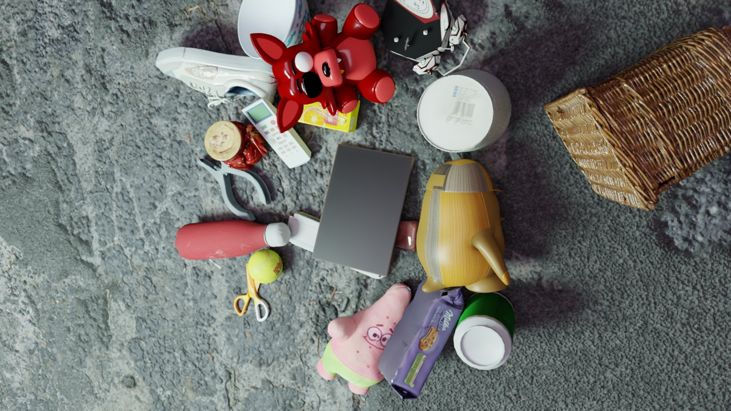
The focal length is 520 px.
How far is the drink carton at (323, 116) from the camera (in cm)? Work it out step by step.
Edges: (298, 119), (357, 118)
True size: about 10.3 cm
Size in the image = sqrt((357 - 298)^2 + (119 - 118)^2) = 59 px
Depth = focal length * true size / size in the image = 520 * 10.3 / 59 = 90.8 cm
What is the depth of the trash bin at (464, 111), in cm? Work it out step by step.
Edges: (417, 109), (511, 109)
True size: about 14.1 cm
Size in the image = 511 - 417 = 94 px
Depth = focal length * true size / size in the image = 520 * 14.1 / 94 = 78.0 cm
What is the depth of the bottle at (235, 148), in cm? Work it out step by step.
Edges: (205, 149), (266, 149)
True size: about 11.0 cm
Size in the image = 266 - 205 = 61 px
Depth = focal length * true size / size in the image = 520 * 11.0 / 61 = 93.8 cm
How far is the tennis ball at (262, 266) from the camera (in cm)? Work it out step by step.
Edges: (246, 265), (283, 265)
True size: about 6.9 cm
Size in the image = 283 - 246 = 37 px
Depth = focal length * true size / size in the image = 520 * 6.9 / 37 = 97.0 cm
